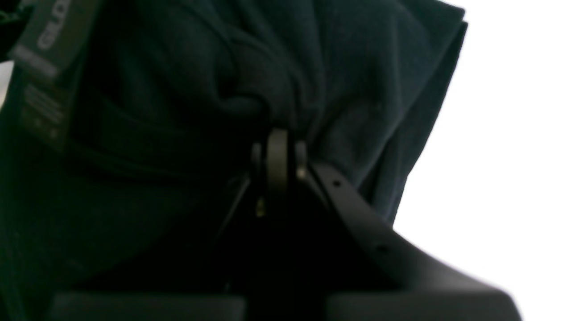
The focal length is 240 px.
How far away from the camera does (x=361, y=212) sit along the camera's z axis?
0.070m

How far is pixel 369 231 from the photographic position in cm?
6.3
